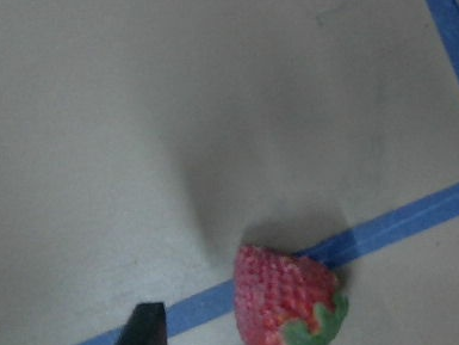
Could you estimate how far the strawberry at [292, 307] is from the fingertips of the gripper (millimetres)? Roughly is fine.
17 mm.
